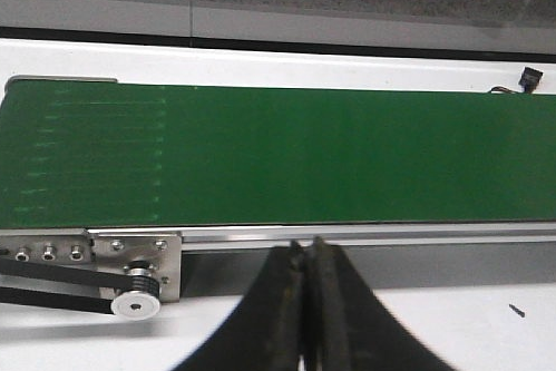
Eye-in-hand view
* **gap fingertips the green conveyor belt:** 30 cm
